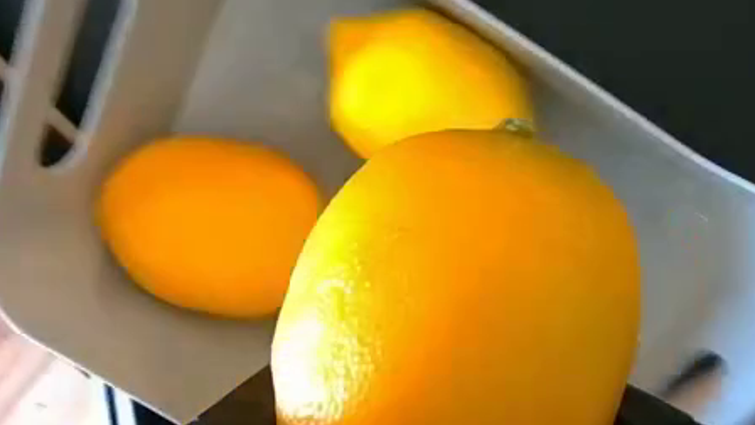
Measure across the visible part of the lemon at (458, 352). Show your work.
Real size ≈ 4.8 cm
Endpoints: (272, 352), (634, 352)
Size in the image = 634 - 272 = 362 px
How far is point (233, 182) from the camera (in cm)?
18.4
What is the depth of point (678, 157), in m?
0.184
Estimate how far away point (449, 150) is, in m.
0.073
